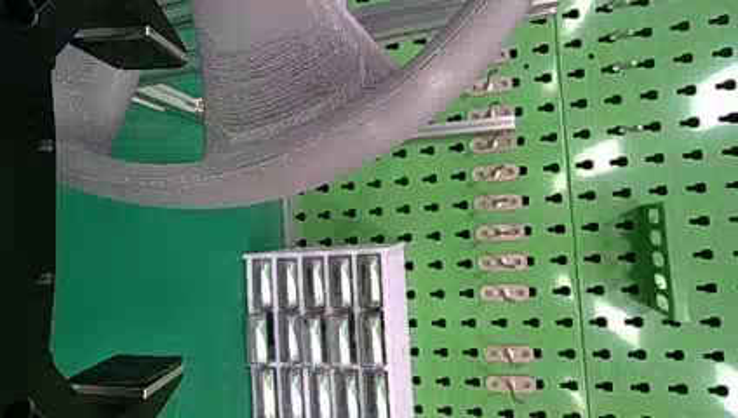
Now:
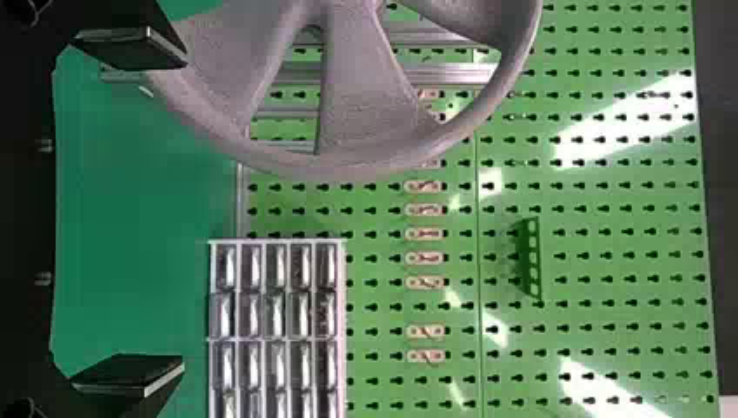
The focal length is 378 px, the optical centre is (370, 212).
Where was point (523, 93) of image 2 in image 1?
[630, 32]
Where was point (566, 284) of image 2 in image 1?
[716, 294]
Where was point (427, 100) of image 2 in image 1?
[492, 63]
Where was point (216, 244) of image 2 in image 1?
[251, 259]
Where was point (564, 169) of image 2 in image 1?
[705, 130]
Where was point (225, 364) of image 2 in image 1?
[265, 393]
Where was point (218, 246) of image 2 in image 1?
[253, 261]
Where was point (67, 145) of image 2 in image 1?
hidden
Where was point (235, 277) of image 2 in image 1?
[272, 296]
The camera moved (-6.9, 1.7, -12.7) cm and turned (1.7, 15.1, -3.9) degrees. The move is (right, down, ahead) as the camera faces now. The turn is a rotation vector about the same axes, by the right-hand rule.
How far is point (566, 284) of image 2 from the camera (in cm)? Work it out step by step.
Same point in image 1: (716, 294)
Lens distortion: small
With the camera's turn undone = (716, 294) rotated by (-1.7, -15.1, 3.9) degrees = (562, 308)
Disparity in y = 308 - 284 = 24 px
Pixels from centre = 308 - 212 = 96 px
Depth = (focal length * move down - pixels from centre * move ahead) / disparity = (378 * 1.7 - 96 * (-12.7)) / 24 = (642.6 - (-1219.2)) / 24 = 1861.8 / 24 = 77.6 cm
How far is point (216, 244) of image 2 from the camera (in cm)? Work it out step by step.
Same point in image 1: (251, 259)
Lens distortion: small
With the camera's turn undone = (251, 259) rotated by (-1.7, -15.1, 3.9) degrees = (124, 264)
Disparity in x = 124 - 216 = -92 px
Pixels from centre = 124 - 370 = -246 px
Depth = (focal length * move right - pixels from centre * move ahead) / disparity = (378 * (-6.9) - (-246) * (-12.7)) / (-92) = (-2608.2 - 3124.2) / (-92) = -5732.4 / (-92) = 62.3 cm
